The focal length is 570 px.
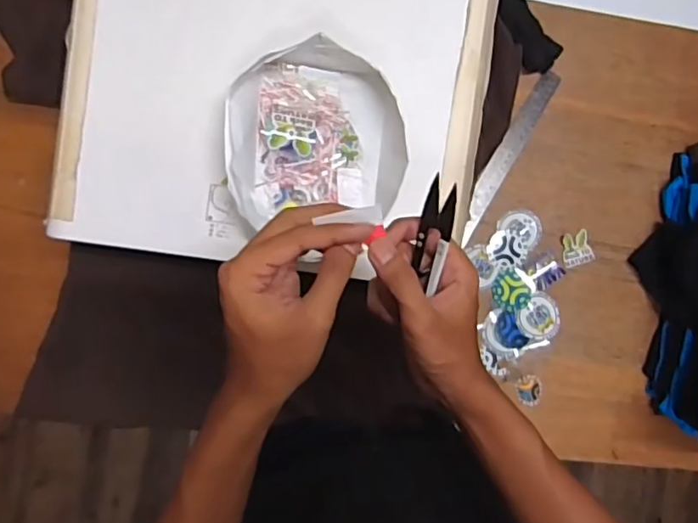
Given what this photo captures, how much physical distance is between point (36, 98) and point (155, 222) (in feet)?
0.90

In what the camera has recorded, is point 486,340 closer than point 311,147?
No

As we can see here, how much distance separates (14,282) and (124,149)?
287 mm

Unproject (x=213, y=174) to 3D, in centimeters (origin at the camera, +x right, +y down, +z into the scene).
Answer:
(-13.3, -8.5, 60.6)

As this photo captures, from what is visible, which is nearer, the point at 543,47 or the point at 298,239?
the point at 298,239

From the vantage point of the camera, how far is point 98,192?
0.59 metres

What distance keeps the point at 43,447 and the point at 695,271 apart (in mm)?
1499

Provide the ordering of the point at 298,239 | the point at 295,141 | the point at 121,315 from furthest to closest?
the point at 121,315
the point at 295,141
the point at 298,239

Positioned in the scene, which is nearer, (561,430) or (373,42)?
(373,42)

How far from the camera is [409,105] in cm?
59.1

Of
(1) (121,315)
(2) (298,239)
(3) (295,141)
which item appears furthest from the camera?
(1) (121,315)

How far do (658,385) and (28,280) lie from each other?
82.9 centimetres

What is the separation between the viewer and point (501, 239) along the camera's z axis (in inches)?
29.35

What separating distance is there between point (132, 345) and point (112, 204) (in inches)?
7.95

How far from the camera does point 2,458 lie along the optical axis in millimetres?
1472

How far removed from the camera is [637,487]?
1.49 metres

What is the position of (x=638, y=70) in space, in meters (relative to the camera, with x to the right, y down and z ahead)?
(0.405, -0.263, 0.771)

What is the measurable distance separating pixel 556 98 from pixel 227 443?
63.0 cm

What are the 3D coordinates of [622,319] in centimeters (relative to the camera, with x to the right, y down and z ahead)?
(37.8, 8.1, 74.3)

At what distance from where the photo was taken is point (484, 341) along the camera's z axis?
0.74 meters

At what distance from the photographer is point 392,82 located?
23.21 inches

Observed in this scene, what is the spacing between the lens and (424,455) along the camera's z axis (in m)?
0.49

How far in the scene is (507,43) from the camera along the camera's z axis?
739 millimetres
